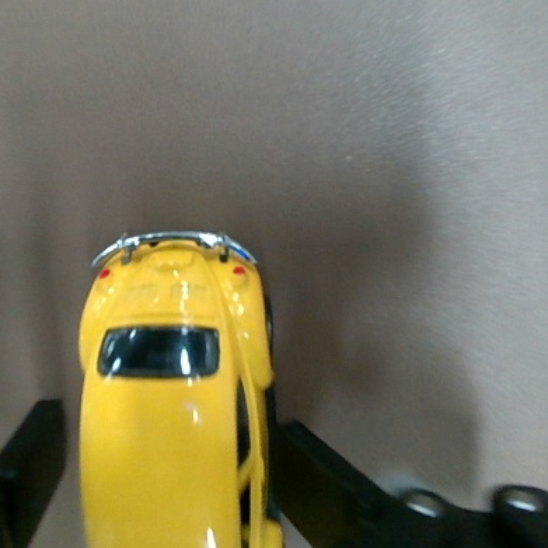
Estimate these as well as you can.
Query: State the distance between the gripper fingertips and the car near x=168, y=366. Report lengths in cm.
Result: About 5.8 centimetres
